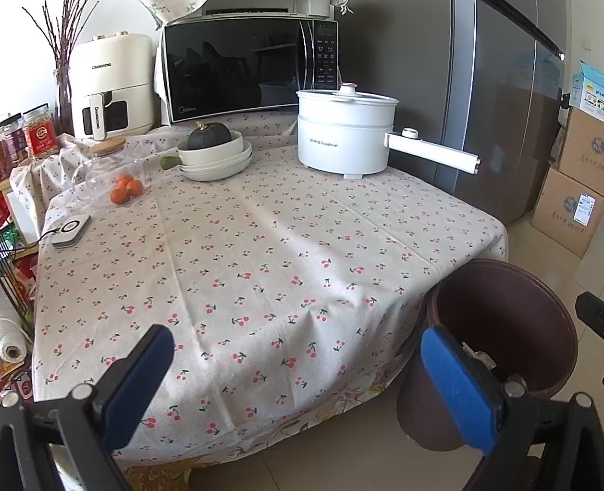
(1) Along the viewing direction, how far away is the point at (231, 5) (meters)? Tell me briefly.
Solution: Estimated at 0.55 meters.
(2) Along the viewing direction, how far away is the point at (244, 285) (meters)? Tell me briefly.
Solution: Estimated at 0.35 meters.
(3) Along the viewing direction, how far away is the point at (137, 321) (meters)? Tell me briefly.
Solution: Estimated at 0.29 meters.
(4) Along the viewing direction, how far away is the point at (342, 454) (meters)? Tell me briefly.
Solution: Estimated at 0.43 meters.
